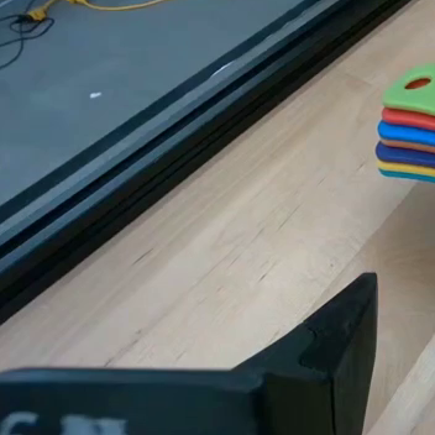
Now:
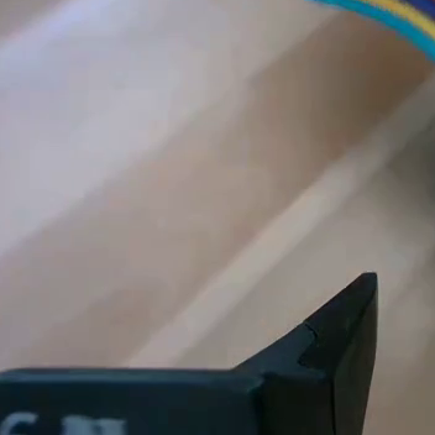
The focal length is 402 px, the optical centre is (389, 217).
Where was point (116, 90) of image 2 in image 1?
[260, 273]
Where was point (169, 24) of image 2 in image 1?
[291, 208]
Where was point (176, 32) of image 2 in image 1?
[297, 214]
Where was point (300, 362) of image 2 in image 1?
on the gripper
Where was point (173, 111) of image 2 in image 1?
[305, 284]
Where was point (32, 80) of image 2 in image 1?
[200, 276]
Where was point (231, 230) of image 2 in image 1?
hidden
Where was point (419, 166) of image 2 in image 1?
out of view
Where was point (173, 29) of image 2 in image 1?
[295, 212]
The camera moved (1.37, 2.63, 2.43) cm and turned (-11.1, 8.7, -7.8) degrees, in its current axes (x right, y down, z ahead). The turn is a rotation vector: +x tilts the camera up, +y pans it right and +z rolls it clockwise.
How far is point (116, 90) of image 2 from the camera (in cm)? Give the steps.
Same point in image 1: (260, 273)
Lens distortion: small
Corrected for the turn = (260, 273) rotated by (11.1, -8.7, 7.8) degrees = (188, 172)
Disparity in y = 172 - 90 = 82 px
Pixels from centre = 172 - 217 = -45 px
Depth = (focal length * move down - pixels from centre * move ahead) / disparity = (402 * 2.63 - (-45) * 2.43) / 82 = (1057.26 - (-109.35)) / 82 = 1166.61 / 82 = 14.2 cm
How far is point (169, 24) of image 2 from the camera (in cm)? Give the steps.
Same point in image 1: (291, 208)
Lens distortion: small
Corrected for the turn = (291, 208) rotated by (11.1, -8.7, 7.8) degrees = (227, 107)
Disparity in y = 107 - 24 = 83 px
Pixels from centre = 107 - 217 = -110 px
Depth = (focal length * move down - pixels from centre * move ahead) / disparity = (402 * 2.63 - (-110) * 2.43) / 83 = (1057.26 - (-267.3)) / 83 = 1324.56 / 83 = 16.0 cm
